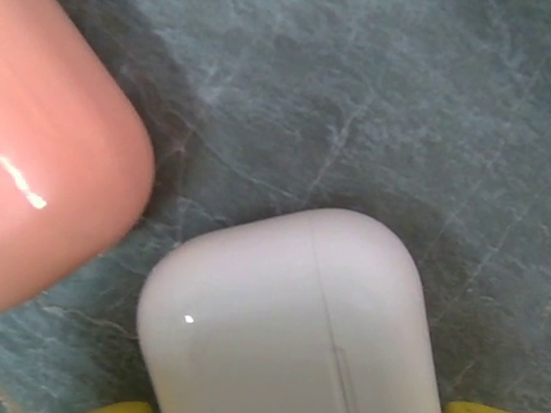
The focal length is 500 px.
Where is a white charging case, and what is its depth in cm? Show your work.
Position in the image: (284, 324)
Edges: (161, 408), (433, 366)
Size in pixels = √((433 - 161)² + (408 - 366)²) = 275 px
Actual size ≈ 4.2 cm
Distance = focal length × actual size / size in pixels = 500 × 4.2 / 275 = 7.6 cm
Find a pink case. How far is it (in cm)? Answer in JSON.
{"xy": [19, 166], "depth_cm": 6.5}
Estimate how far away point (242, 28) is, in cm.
7.8
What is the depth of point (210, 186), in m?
0.085
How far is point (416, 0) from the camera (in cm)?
7.7
